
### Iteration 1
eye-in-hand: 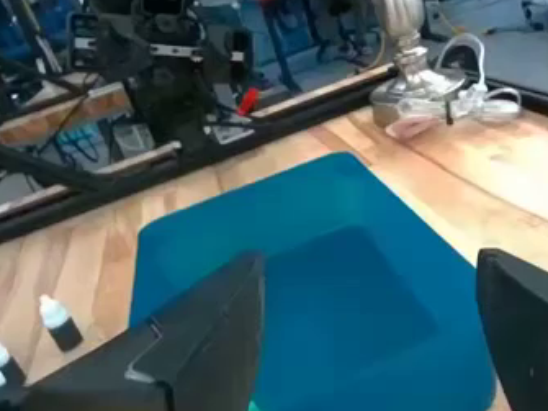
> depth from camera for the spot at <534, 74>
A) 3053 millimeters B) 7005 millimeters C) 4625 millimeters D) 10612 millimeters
A
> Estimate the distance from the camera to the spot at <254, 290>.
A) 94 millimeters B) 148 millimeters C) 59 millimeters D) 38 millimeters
A
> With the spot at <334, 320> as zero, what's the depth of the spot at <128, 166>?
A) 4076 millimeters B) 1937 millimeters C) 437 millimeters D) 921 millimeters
C
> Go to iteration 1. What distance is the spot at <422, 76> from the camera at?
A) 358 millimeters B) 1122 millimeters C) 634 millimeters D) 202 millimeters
C

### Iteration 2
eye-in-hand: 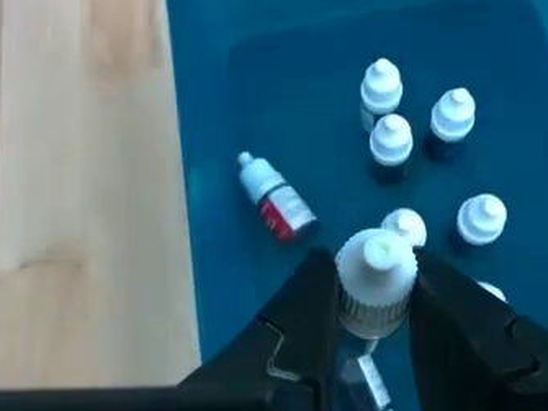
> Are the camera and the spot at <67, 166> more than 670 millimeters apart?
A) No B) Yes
A
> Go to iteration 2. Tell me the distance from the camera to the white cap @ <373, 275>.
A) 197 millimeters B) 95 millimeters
B
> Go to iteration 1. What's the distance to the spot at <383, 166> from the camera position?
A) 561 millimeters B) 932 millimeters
A
